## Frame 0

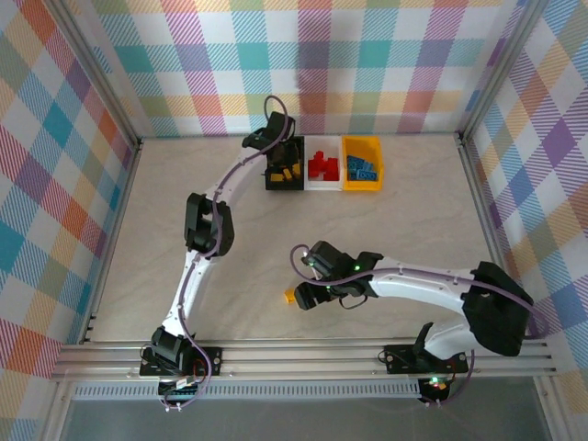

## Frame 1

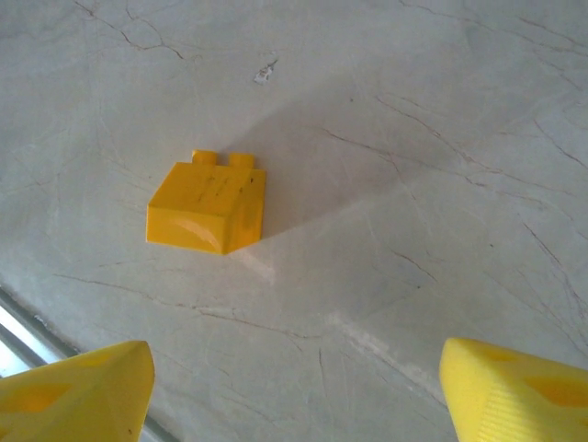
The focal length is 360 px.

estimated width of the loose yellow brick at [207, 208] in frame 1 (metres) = 0.041
